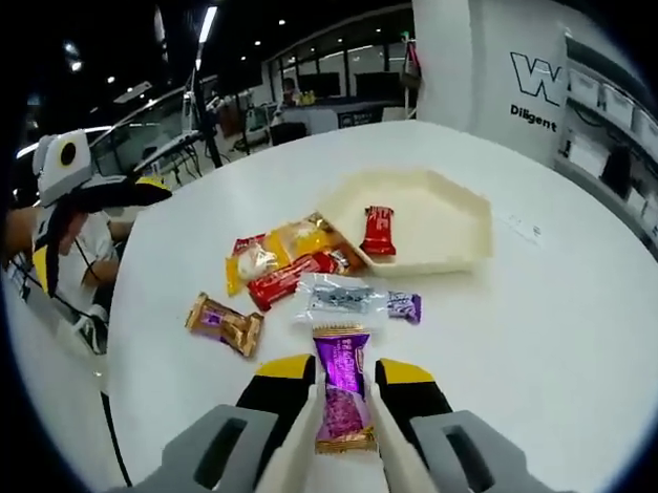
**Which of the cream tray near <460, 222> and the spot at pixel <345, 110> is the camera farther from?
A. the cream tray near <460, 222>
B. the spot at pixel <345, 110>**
B

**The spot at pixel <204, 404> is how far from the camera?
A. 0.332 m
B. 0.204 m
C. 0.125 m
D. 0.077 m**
C

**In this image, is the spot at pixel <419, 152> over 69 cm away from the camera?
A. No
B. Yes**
A

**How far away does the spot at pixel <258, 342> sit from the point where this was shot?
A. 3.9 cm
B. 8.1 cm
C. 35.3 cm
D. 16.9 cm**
D

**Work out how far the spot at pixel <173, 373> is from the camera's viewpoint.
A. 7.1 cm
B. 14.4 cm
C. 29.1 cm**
B

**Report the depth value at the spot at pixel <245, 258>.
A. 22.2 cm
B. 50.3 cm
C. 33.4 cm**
A

